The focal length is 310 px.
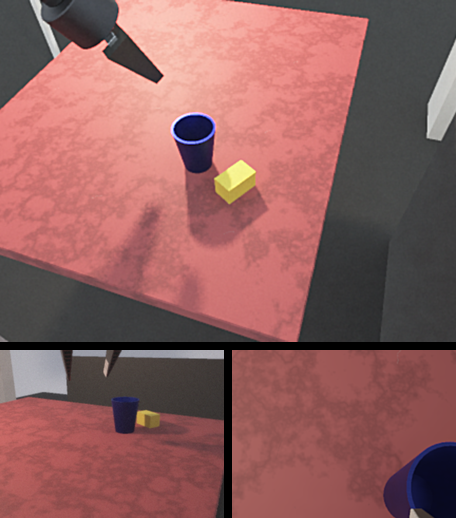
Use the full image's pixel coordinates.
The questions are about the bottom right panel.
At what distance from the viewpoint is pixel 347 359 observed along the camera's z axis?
32.4 cm

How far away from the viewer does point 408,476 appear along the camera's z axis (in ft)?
0.716

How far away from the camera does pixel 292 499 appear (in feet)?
0.913

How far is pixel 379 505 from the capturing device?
293mm

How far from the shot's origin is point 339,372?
0.318 metres

